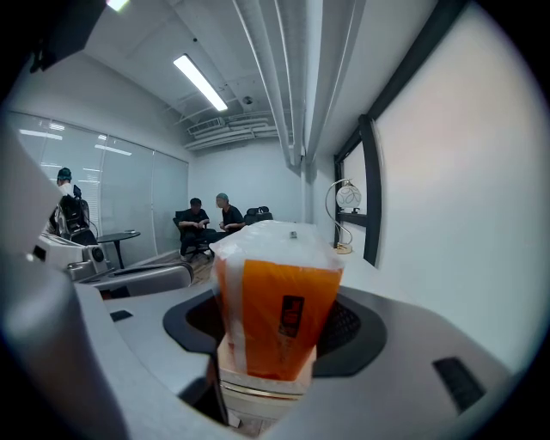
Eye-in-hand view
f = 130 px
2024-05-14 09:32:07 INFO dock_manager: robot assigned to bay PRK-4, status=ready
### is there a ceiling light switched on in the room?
Yes, it's on.

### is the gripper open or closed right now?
It's open, with its jaws spread either side of the package.

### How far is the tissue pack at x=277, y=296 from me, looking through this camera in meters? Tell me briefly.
Roughly 0.08 meters from the viewpoint.

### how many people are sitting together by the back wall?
There are two people sitting there.

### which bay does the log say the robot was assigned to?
The robot was assigned to bay PRK-4.

